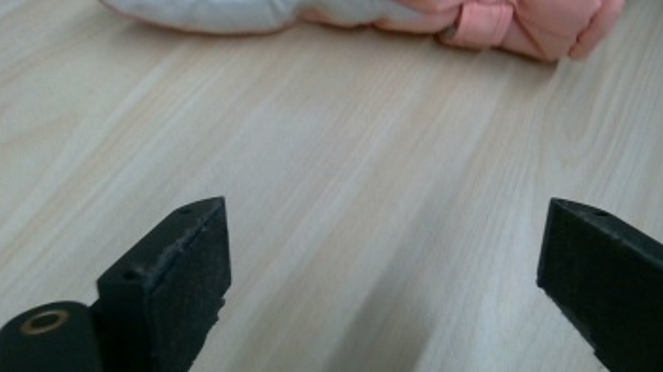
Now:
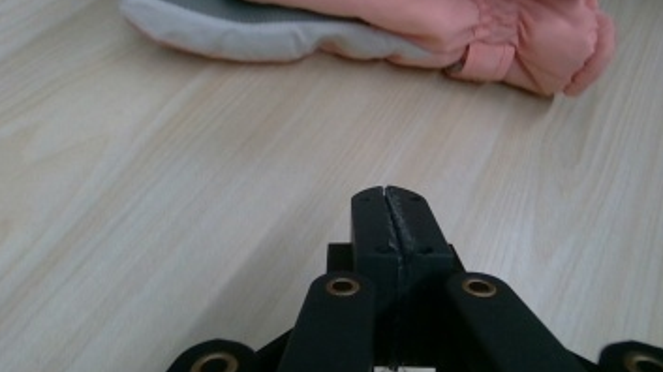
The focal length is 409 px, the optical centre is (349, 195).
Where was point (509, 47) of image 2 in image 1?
[507, 7]
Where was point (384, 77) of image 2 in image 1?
[372, 48]
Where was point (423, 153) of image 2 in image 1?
[413, 126]
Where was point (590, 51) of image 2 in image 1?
[596, 5]
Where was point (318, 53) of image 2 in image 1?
[301, 23]
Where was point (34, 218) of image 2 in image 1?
[1, 201]
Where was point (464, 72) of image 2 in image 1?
[458, 36]
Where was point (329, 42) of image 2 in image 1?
[310, 8]
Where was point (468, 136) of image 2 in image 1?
[463, 107]
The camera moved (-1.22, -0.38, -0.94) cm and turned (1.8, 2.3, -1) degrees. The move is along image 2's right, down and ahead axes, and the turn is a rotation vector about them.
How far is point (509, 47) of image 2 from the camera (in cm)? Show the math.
Match in image 1: (507, 7)
Lens distortion: small
With the camera's turn undone = (507, 7) rotated by (-1.8, -2.3, 1) degrees = (489, 27)
Parallax in x = 489 - 509 = -20 px
Pixels from centre = 489 - 349 = 140 px
Depth = (focal length * move right - pixels from centre * move ahead) / parallax = (409 * (-1.22) - 140 * (-0.94)) / (-20) = (-498.98 - (-131.6)) / (-20) = -367.38 / (-20) = 18.4 cm
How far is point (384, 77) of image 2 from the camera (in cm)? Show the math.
Match in image 1: (372, 48)
Lens distortion: small
With the camera's turn undone = (372, 48) rotated by (-1.8, -2.3, 1) degrees = (358, 63)
Parallax in x = 358 - 384 = -26 px
Pixels from centre = 358 - 349 = 9 px
Depth = (focal length * move right - pixels from centre * move ahead) / parallax = (409 * (-1.22) - 9 * (-0.94)) / (-26) = (-498.98 - (-8.46)) / (-26) = -490.52 / (-26) = 18.9 cm
